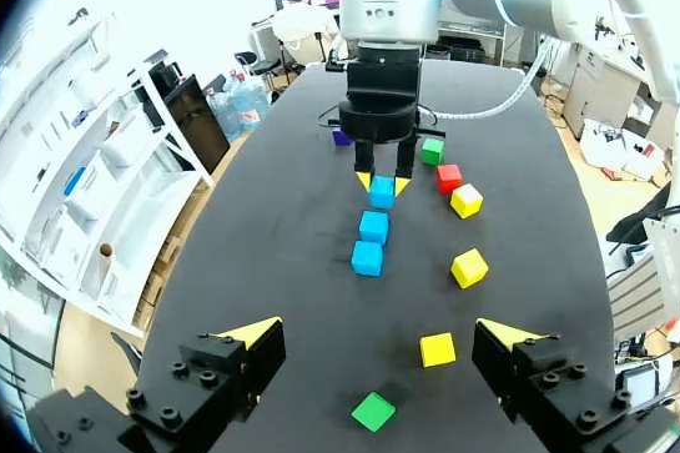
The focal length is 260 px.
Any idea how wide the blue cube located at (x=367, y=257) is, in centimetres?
About 3.5 cm across.
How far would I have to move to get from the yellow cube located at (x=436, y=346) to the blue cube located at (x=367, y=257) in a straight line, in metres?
Estimated: 0.127 m.
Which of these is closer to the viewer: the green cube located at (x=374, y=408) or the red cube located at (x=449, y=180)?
The closer one is the green cube.
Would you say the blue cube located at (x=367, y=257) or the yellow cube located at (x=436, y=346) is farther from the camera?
The blue cube, it's more distant.
